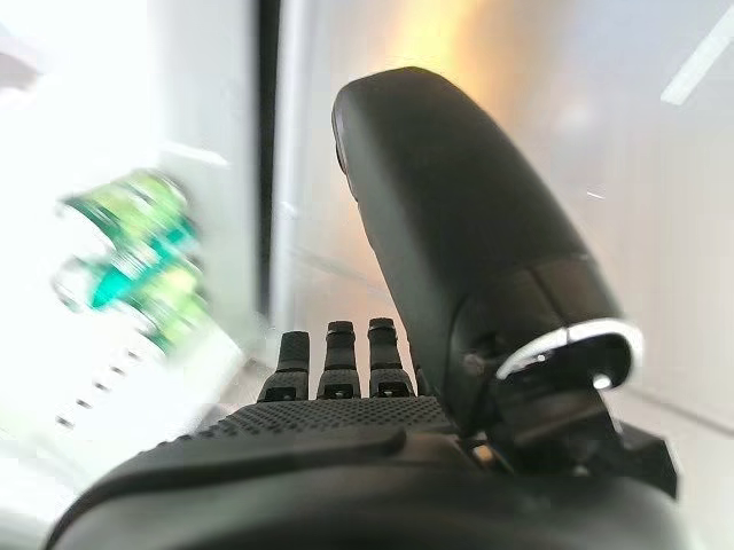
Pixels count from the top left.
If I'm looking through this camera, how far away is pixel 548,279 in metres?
0.049
